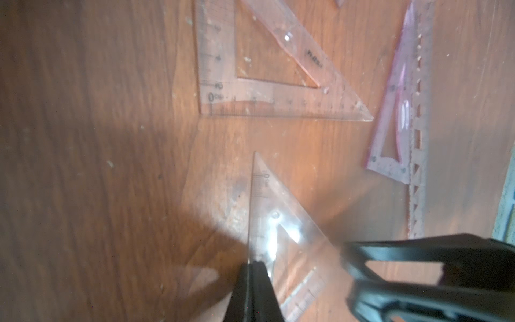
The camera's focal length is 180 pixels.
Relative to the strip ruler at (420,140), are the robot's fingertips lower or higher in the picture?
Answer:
lower
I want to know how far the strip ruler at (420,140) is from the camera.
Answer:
15.9 cm
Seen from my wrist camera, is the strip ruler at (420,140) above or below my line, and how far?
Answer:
3.4 cm up
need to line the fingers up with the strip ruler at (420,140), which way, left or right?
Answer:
right
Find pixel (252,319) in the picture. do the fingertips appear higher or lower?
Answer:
higher
